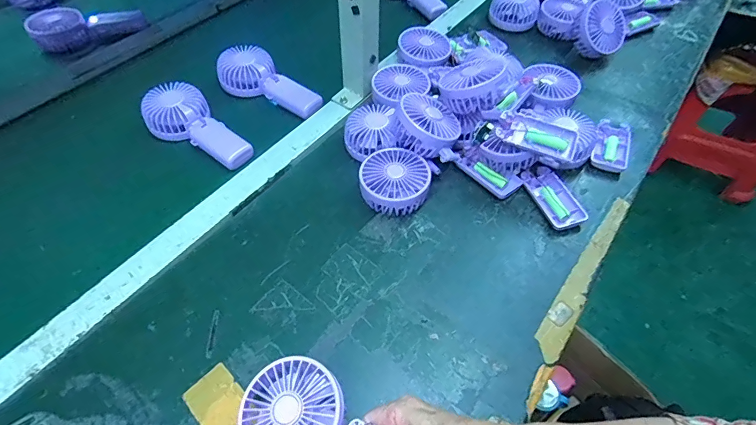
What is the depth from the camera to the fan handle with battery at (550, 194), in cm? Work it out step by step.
Edges: (537, 166), (578, 225)
Real size across the line of sight ≈ 9.1 cm
Size in pixels = sqrt((578 - 537)^2 + (225 - 166)^2) = 72 px
Focal length ≈ 420 px
Depth = focal length * real size / size in pixels = 420 * 9.1 / 72 = 53.1 cm
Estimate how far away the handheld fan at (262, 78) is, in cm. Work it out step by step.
Edges: (216, 64), (323, 100)
Real size across the line of sight ≈ 17.4 cm
Size in pixels = sqrt((323 - 216)^2 + (100 - 64)^2) = 113 px
Depth = focal length * real size / size in pixels = 420 * 17.4 / 113 = 64.7 cm
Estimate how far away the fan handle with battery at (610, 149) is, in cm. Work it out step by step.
Edges: (617, 124), (606, 171)
Real size across the line of sight ≈ 6.8 cm
Size in pixels = sqrt((617 - 606)^2 + (171 - 124)^2) = 48 px
Depth = focal length * real size / size in pixels = 420 * 6.8 / 48 = 59.5 cm
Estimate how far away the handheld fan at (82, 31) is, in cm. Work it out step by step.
Edges: (27, 34), (146, 19)
Real size across the line of sight ≈ 21.5 cm
Size in pixels = sqrt((146 - 27)^2 + (34 - 19)^2) = 120 px
Depth = focal length * real size / size in pixels = 420 * 21.5 / 120 = 75.2 cm
